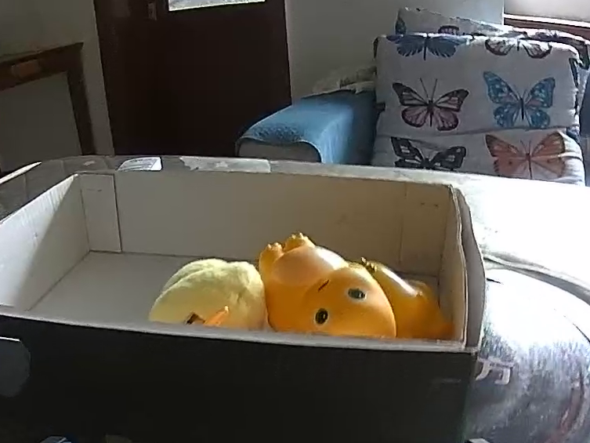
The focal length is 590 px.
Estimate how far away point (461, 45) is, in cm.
147.1
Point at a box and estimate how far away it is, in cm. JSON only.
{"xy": [204, 379], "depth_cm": 23.8}
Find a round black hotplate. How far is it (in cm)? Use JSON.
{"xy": [564, 387], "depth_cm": 28.8}
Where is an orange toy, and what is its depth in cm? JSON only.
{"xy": [337, 297], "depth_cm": 24.9}
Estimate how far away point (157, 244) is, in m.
0.431
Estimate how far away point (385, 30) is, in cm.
182.9
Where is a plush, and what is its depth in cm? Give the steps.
Position in the image: (215, 293)
Endpoints: (162, 289), (265, 296)
Span in the image = √((265 − 162)² + (296 − 289)²) = 103 px
True span ≈ 5.2 cm
Depth = focal length × true span / span in the image = 590 × 5.2 / 103 = 29.8 cm
